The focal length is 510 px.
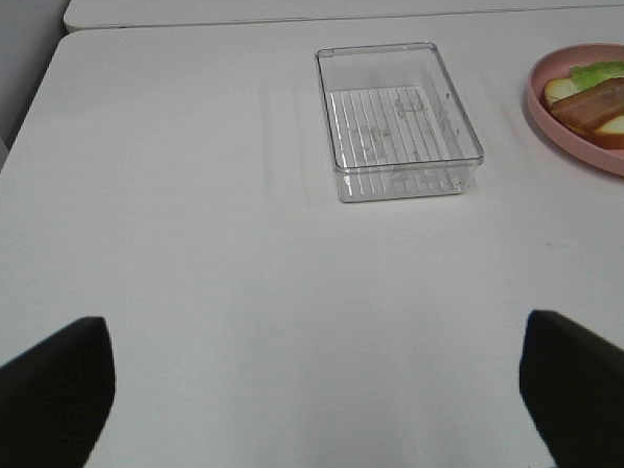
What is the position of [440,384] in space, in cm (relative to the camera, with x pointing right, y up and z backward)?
(9.0, -10.5, -36.5)

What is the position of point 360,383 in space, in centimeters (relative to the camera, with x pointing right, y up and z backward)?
(3.4, -10.5, -36.7)

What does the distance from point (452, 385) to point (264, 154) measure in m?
0.284

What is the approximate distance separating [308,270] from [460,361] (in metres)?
0.137

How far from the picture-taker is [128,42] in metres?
0.656

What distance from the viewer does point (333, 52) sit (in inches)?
21.88

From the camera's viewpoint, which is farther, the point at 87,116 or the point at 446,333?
the point at 87,116

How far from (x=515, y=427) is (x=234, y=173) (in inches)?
12.66

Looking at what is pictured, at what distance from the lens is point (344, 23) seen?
67.7 cm

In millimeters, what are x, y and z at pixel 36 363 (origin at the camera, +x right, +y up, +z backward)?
(-49, -23, -95)

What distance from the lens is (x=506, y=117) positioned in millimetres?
551

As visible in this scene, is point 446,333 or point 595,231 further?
point 595,231

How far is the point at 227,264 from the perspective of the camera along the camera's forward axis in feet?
1.428

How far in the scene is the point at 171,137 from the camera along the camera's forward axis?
1.769 ft

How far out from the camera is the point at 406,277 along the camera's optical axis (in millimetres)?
423

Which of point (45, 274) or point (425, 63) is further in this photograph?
point (425, 63)

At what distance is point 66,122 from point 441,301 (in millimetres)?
431

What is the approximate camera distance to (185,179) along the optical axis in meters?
0.500

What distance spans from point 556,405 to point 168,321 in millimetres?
337

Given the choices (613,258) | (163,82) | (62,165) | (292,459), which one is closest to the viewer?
(292,459)

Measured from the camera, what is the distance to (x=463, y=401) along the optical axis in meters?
0.358

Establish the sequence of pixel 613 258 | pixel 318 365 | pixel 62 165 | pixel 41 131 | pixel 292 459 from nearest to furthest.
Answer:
pixel 292 459
pixel 318 365
pixel 613 258
pixel 62 165
pixel 41 131

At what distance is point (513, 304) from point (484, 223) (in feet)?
0.275
